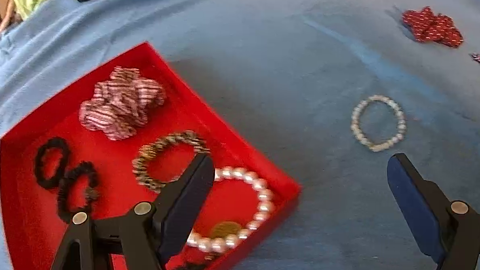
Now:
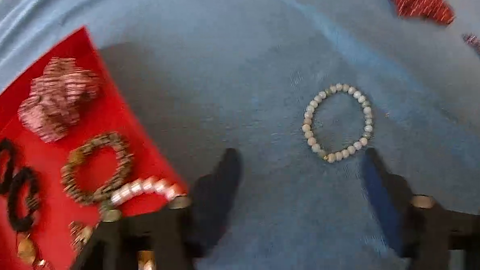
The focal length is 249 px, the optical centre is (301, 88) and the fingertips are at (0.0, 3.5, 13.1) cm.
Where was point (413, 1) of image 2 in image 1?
[428, 28]
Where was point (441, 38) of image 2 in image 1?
[453, 57]
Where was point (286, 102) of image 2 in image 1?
[336, 108]
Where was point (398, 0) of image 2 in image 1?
[416, 27]
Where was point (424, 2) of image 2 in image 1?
[437, 28]
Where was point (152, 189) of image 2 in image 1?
[231, 176]
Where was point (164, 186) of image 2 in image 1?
[242, 173]
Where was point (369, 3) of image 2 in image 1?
[392, 31]
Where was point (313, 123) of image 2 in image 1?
[359, 123]
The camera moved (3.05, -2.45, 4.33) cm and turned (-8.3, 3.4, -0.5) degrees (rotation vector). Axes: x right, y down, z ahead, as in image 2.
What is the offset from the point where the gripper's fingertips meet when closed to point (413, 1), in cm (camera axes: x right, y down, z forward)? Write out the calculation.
Match in image 1: (428, 28)
Lens distortion: too large to triangulate
Depth ~ 26.8 cm
Right of the camera ~ 13.6 cm
Down from the camera ~ -10.6 cm
From the fingertips = (right, down, depth) - fingertips = (13.6, -10.6, 26.8) - (0.0, 3.5, 13.1) = (13.6, -14.1, 13.7) cm
Between the fingers? no
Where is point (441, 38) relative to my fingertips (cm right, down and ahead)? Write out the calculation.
Match in image 1: (453, 57)
Lens distortion: too large to triangulate
Depth ~ 26.7 cm
Right of the camera ~ 17.2 cm
Down from the camera ~ -6.2 cm
From the fingertips = (right, down, depth) - fingertips = (17.2, -6.2, 26.7) - (0.0, 3.5, 13.1) = (17.2, -9.7, 13.6) cm
Between the fingers? no
